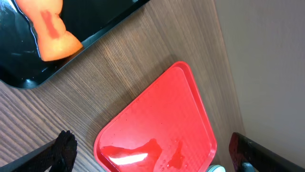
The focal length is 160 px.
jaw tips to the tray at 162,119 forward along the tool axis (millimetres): 241
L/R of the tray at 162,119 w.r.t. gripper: right
